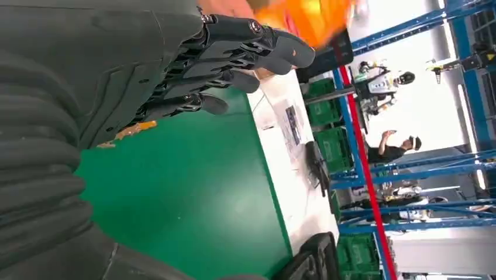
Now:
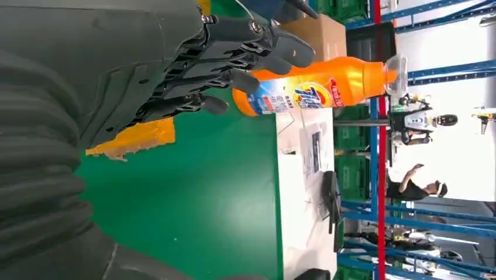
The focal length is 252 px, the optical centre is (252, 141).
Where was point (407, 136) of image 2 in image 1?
[374, 102]
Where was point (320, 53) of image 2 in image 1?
hidden
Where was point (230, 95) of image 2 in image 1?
hidden
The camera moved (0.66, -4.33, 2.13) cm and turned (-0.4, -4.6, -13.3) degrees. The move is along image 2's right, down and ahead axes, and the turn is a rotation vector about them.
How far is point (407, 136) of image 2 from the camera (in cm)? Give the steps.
Match in image 1: (374, 102)
Lens distortion: small
Corrected for the turn = (374, 102) rotated by (0.4, 4.6, 13.3) degrees = (406, 131)
Shift in y = 131 - 136 = -5 px, too small to triangulate
Depth ≈ 207.2 cm
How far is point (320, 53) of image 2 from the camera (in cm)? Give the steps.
Match in image 1: hidden, so can't triangulate
Depth ≈ 40.8 cm
